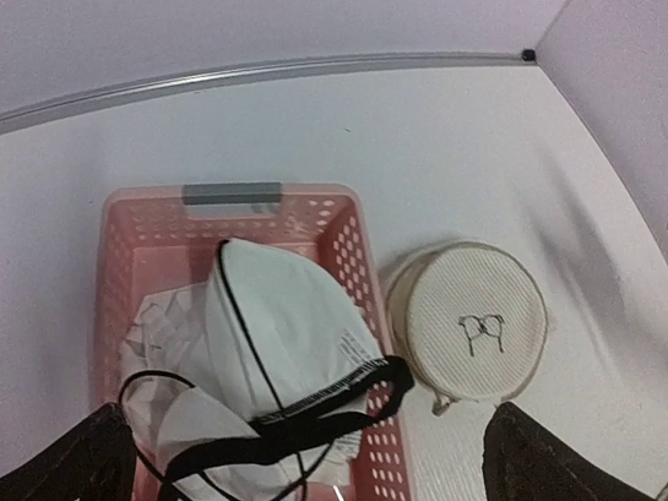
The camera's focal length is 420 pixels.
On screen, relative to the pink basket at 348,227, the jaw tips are lower.
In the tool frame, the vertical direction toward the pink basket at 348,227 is down.
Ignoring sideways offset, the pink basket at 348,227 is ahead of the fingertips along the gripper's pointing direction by 25.7 cm.
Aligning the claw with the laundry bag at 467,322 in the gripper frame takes 14.3 cm right and 15.3 cm down.
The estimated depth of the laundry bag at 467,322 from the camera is 36.2 cm.
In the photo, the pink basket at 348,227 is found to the right of the gripper.
